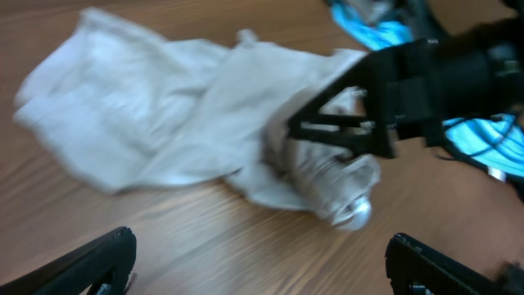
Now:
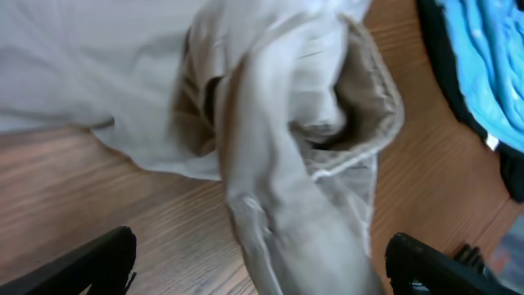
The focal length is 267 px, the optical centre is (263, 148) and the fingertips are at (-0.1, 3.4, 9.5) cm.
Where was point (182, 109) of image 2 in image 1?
[265, 163]
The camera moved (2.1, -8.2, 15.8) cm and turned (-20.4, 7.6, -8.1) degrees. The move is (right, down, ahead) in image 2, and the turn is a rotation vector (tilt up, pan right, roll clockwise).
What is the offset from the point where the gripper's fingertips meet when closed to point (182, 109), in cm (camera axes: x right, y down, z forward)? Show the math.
In image 1: (265, 163)
Lens distortion: small
Without the rotation = (265, 163) rotated by (20.4, -7.6, 8.1) degrees = (233, 63)
Disparity in x = 233 - 182 = 51 px
Pixels from centre = 233 - 263 = -30 px
Depth = (focal length * move right - pixels from centre * move ahead) / disparity = (267 * 2.1 - (-30) * 15.8) / 51 = (560.7 - (-474)) / 51 = 1034.7 / 51 = 20.3 cm
Right of the camera = (x - centre x) * depth / focal length = (182 - 263) * 20.3 / 267 = -6.2 cm
Down from the camera = (y - centre y) * depth / focal length = (109 - 148) * 20.3 / 267 = -3.0 cm
From the fingertips = (right, down, depth) - fingertips = (-6.2, -3.0, 20.3) - (-0.1, 3.4, 9.5) = (-6.1, -6.4, 10.8) cm
Between the fingers? no
